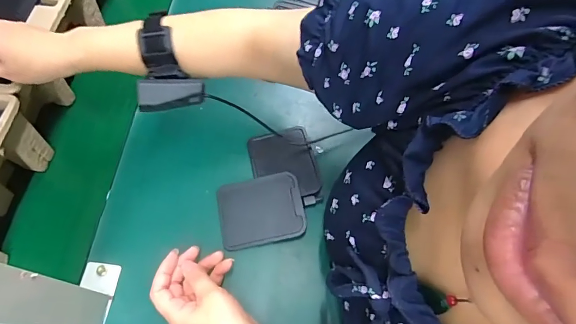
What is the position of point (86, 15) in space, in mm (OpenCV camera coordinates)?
(-295, -214, 541)

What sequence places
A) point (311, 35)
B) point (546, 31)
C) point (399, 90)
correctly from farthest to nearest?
point (311, 35)
point (399, 90)
point (546, 31)

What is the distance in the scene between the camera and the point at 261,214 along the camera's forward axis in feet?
1.462

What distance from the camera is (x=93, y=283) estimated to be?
0.410 metres

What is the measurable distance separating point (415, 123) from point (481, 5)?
77mm

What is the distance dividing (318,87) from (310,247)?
0.193 m

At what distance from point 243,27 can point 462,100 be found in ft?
0.808

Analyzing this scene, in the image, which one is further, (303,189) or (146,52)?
(303,189)

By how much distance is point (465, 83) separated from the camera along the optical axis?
8.35 inches

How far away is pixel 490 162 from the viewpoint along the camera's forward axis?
0.193 meters

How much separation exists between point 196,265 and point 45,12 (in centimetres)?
36.9

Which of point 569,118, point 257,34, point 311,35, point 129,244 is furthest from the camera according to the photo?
point 129,244

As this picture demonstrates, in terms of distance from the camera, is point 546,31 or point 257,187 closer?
point 546,31

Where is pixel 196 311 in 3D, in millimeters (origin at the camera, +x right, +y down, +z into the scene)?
(-83, 137, 340)

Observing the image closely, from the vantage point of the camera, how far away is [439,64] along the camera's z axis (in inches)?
8.84

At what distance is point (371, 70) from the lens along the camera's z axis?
0.269 meters

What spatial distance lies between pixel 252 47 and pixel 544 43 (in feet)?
0.872

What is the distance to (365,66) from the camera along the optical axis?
0.272m

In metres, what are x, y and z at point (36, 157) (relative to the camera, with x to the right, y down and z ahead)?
(-0.309, -0.005, 0.456)

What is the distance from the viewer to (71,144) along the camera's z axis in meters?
0.511

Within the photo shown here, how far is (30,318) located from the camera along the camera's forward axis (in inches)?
11.17

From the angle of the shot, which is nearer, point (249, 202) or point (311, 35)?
point (311, 35)

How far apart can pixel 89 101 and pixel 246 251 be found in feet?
1.042
